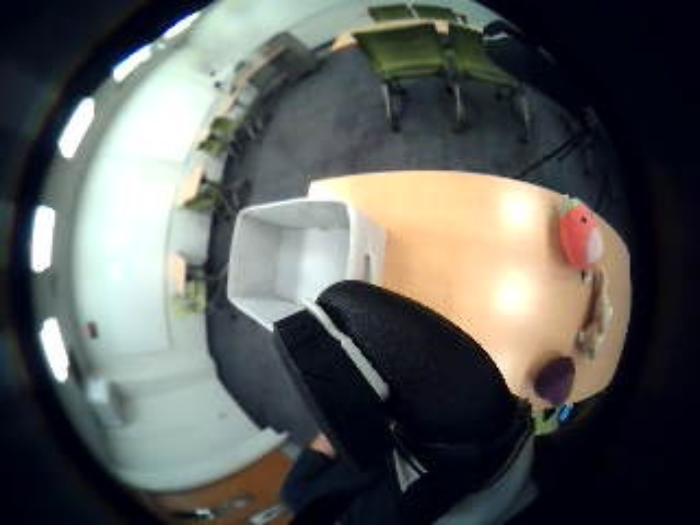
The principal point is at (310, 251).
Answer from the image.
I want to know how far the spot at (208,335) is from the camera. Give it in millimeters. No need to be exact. 2559 mm or so.
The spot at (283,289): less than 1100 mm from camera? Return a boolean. true
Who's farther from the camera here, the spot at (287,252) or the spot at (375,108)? The spot at (375,108) is further away.
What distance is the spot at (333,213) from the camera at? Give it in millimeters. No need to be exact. About 286 mm from the camera.
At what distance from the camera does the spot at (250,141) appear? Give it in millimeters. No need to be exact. I'd estimate 2413 mm.
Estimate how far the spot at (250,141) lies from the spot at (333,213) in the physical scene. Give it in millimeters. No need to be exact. Straight line: 2967 mm.
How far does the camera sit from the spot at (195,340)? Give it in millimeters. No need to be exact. It's roughly 2379 mm from the lens.
